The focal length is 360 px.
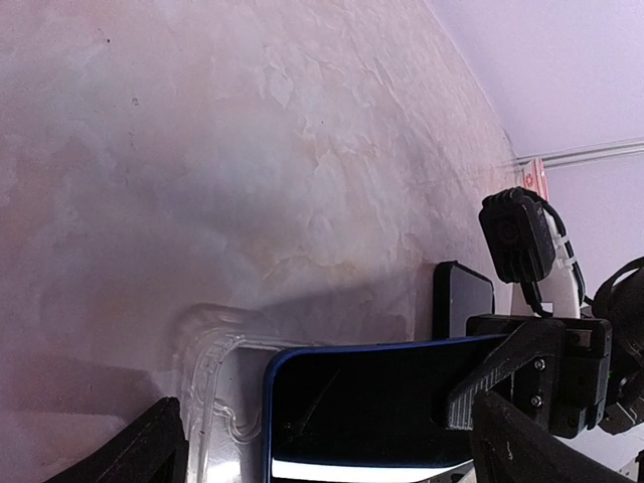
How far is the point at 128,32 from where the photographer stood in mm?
94

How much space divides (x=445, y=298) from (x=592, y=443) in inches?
30.11

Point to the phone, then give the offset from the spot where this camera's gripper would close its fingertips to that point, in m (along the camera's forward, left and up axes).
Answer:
(372, 403), offset (0.035, -0.018, -0.013)

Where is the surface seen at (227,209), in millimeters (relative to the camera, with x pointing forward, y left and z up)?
(123, 34, 12)

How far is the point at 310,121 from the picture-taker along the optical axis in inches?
6.43

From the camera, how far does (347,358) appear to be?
0.13 meters

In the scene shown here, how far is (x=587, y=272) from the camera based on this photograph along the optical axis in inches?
26.70

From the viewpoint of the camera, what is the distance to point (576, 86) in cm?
50.0

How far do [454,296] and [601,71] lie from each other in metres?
0.56

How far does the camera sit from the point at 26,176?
70 millimetres

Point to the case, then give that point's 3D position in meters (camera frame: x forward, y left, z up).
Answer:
(206, 367), at (0.109, 0.038, -0.042)

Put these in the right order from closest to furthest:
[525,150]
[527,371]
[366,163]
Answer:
[527,371] < [366,163] < [525,150]

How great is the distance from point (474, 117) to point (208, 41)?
0.41 m

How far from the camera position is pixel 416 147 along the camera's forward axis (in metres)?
0.26

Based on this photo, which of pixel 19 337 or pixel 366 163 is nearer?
pixel 19 337

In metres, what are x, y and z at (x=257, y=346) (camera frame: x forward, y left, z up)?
(0.126, 0.024, -0.038)

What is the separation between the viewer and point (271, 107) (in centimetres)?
14.4

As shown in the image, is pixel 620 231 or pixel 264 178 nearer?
pixel 264 178

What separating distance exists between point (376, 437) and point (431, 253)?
0.510 ft
